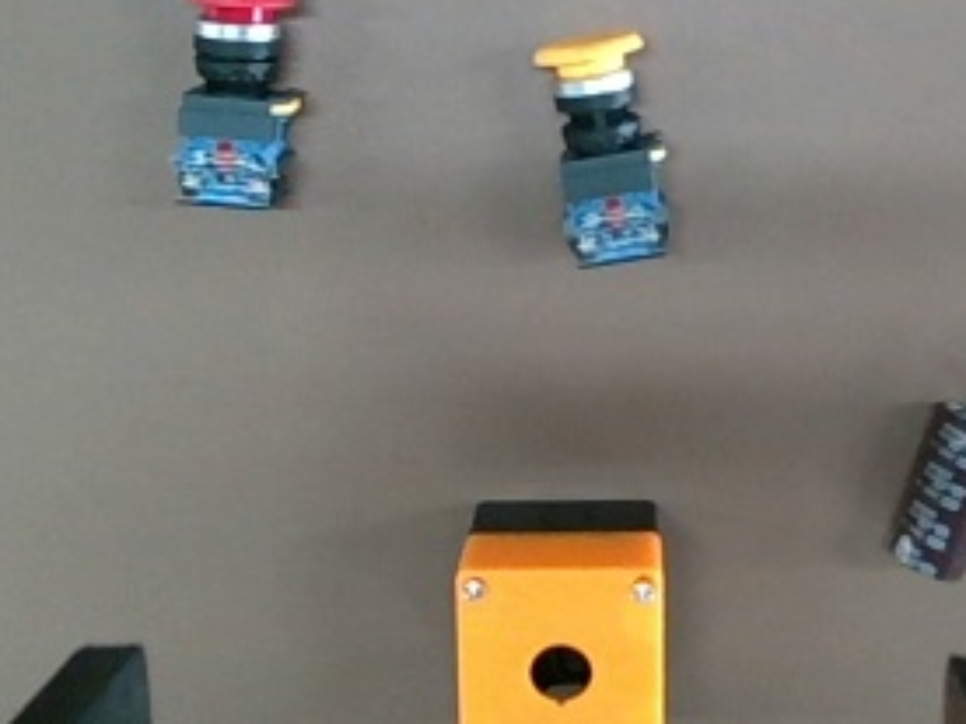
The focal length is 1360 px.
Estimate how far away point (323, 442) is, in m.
0.522
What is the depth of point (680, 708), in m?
0.545
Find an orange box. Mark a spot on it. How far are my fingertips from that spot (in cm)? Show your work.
Where the fingertips would meet: at (560, 690), depth ≈ 16.4 cm
Orange box: at (558, 585), depth ≈ 46.7 cm
Forward = object depth - fingertip depth = 46.7 - 16.4 = 30.3 cm
Right of the fingertips ≈ -2.1 cm
Down from the fingertips ≈ 7.4 cm
Straight-line distance = sqrt(forward^2 + right^2 + down^2) = sqrt(30.3^2 + (-2.1)^2 + 7.4^2) = 31.3 cm
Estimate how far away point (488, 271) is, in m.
0.510
